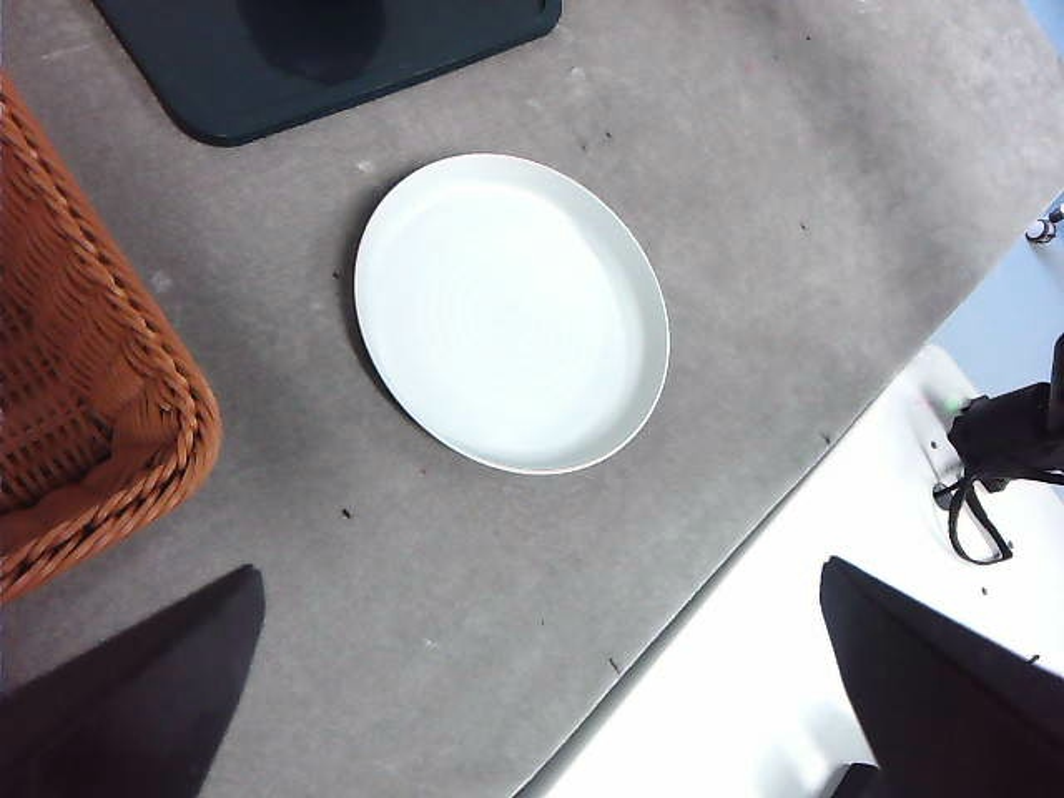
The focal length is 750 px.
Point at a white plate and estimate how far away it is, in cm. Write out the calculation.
Pixel: (511, 306)
Opposite edges: (390, 192), (632, 435)
Span in the image = √((632 − 390)² + (435 − 192)²) = 343 px
Physical span ≈ 18.6 cm
Depth = focal length × physical span ÷ span in the image = 750 × 18.6 ÷ 343 = 40.7 cm
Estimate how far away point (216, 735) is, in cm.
10.9
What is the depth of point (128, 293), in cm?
28.2
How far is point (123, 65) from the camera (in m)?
0.371
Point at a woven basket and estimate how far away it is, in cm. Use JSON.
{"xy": [108, 424], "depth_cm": 31.0}
